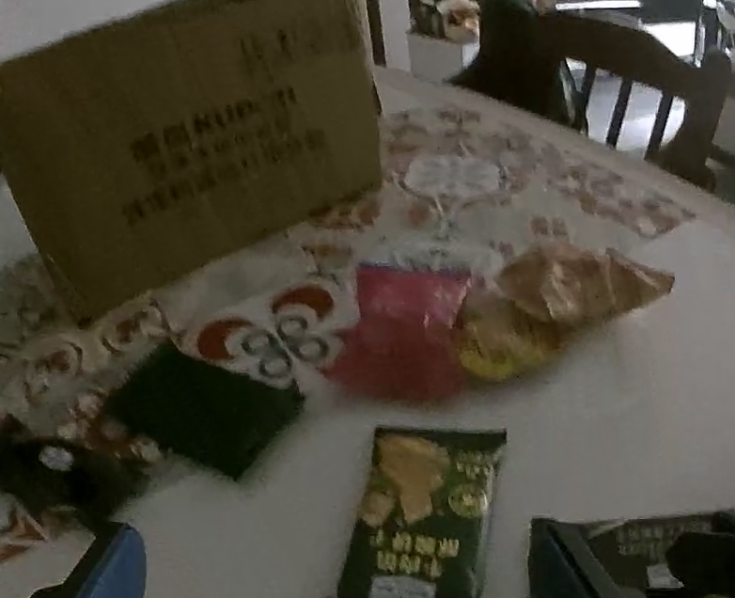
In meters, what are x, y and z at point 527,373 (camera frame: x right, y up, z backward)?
(0.071, -0.032, -0.249)

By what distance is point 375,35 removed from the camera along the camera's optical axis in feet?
9.072

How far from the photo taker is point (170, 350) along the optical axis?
10.66 inches

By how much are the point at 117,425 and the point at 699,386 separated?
0.271m

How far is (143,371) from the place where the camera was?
260 mm

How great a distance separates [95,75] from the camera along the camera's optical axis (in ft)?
0.824

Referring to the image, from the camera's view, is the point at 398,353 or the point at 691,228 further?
the point at 691,228

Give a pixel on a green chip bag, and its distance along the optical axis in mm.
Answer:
(425, 527), 182 mm

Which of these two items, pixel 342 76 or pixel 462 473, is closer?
pixel 462 473

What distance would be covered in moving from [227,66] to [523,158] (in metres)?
0.240

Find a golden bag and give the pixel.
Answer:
(561, 292)

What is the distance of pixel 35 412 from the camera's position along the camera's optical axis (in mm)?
260

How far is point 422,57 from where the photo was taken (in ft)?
8.027

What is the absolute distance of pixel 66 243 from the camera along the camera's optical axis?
284 millimetres

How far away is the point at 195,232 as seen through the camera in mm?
333

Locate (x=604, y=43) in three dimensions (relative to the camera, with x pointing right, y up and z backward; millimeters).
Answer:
(275, 304, -589)

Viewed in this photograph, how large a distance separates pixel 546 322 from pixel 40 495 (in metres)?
0.231

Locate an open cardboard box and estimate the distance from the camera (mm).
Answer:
(185, 151), 303 mm

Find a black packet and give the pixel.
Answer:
(668, 530)

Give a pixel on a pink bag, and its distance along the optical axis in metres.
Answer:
(406, 325), 0.249 metres

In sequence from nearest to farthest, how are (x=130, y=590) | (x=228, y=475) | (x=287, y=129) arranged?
(x=130, y=590)
(x=228, y=475)
(x=287, y=129)

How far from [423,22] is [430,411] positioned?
2.500 meters
